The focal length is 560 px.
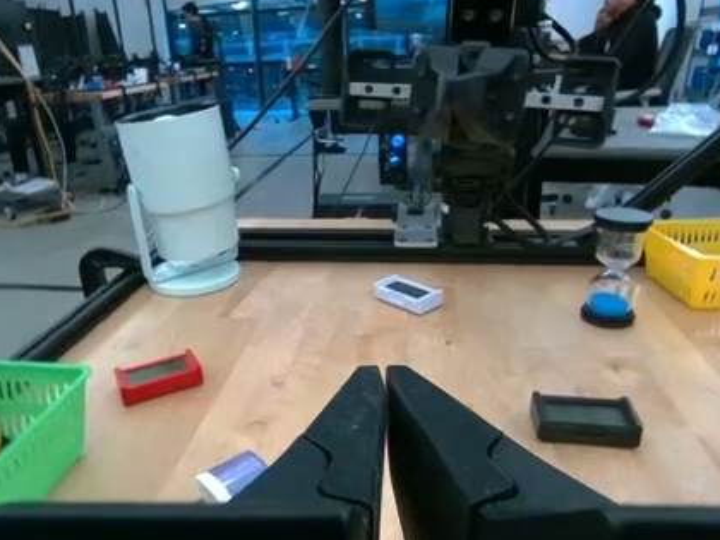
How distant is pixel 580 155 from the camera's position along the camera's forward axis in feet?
3.130

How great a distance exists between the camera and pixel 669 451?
1.152 ft

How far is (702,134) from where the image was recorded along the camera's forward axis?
0.967 metres

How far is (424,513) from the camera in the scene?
7.6cm

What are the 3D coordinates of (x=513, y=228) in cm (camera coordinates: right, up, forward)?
(18.4, 4.9, 68.4)

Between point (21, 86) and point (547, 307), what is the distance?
4.143m

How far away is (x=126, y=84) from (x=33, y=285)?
1924mm

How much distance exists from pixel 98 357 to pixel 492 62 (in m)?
0.389

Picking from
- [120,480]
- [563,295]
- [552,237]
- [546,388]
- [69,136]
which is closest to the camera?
[120,480]

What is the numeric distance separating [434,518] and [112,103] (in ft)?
14.882

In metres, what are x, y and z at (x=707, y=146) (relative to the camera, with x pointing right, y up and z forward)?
(0.358, 0.128, 0.598)

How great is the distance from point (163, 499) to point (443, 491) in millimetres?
296

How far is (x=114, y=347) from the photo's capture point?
0.482 meters

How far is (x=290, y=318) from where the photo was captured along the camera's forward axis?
532 millimetres

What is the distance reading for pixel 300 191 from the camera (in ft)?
12.214

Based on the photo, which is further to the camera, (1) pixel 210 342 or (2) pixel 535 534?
(1) pixel 210 342

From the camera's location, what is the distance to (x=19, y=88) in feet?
11.871

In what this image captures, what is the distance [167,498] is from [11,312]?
2.544 metres

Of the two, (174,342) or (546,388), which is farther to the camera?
(174,342)

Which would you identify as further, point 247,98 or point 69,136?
point 247,98

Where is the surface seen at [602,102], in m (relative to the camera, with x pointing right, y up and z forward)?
(0.165, 0.115, 0.393)

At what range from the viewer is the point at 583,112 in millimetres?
398

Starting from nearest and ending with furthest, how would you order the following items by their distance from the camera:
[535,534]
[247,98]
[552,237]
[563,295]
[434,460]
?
[535,534]
[434,460]
[563,295]
[552,237]
[247,98]
